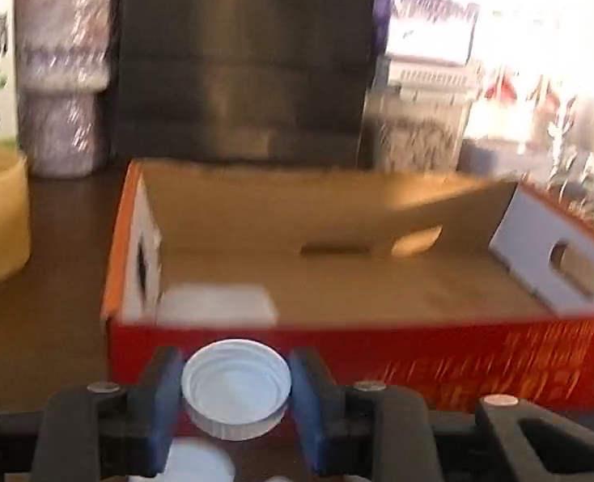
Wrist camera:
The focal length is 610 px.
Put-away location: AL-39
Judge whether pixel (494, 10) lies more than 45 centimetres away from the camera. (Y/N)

Y

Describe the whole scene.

Two dark gripper fingers hold a white cap near the bottom of the view, with an open red and brown cardboard box just beyond it. The box has handle holes and a flat white item inside. Behind it are a dark panel, some clear or plastic-wrapped containers and a bright area on the right.

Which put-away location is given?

AL-39

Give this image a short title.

Gripper holding a white cap

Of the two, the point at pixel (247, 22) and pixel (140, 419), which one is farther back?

The point at pixel (247, 22)

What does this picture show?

A gripper holds a round white cap in front of an open cardboard box with a red front on a dark surface.

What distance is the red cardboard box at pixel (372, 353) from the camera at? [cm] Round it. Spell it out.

Twenty-six centimetres

